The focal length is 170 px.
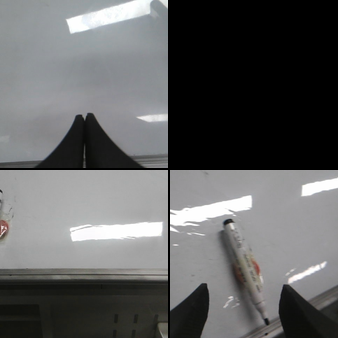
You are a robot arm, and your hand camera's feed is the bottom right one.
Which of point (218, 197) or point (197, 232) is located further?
point (218, 197)

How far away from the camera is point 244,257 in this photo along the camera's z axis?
0.207 meters

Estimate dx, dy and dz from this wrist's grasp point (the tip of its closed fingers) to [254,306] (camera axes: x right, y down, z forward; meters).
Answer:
(0.007, 0.035, 0.097)

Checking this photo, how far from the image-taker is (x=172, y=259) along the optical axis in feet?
0.623

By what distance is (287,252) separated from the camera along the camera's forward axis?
0.251 meters

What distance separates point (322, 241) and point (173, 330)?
261mm

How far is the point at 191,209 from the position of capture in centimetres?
21.1

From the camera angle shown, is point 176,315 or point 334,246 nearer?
point 176,315

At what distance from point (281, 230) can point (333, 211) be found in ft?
0.377

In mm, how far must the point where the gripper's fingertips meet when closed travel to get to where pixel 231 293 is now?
93

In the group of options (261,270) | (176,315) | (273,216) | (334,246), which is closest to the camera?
(176,315)

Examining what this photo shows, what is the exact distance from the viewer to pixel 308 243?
0.882 ft

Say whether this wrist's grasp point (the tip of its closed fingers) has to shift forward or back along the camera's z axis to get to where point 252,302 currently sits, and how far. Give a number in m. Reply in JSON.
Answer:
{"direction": "forward", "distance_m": 0.089}

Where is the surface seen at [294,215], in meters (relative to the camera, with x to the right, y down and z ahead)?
(0.064, -0.061, 0.272)

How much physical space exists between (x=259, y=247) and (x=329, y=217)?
14.6 cm

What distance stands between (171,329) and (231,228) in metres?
0.156

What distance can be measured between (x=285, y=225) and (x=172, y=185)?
0.535 ft

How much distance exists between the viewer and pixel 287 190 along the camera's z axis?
278 mm

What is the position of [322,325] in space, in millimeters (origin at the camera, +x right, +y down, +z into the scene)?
(27, 29, 73)

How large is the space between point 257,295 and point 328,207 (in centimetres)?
20.4

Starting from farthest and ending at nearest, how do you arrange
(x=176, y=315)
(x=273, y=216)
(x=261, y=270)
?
(x=273, y=216)
(x=261, y=270)
(x=176, y=315)

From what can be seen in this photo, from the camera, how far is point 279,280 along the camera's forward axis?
0.235 meters

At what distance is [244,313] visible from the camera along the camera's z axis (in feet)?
0.681

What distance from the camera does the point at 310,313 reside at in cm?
8.2

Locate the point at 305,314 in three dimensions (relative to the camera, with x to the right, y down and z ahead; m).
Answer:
(0.023, 0.027, 0.081)

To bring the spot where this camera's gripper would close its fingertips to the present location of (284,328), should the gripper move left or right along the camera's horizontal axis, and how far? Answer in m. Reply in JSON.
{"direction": "right", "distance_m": 0.024}
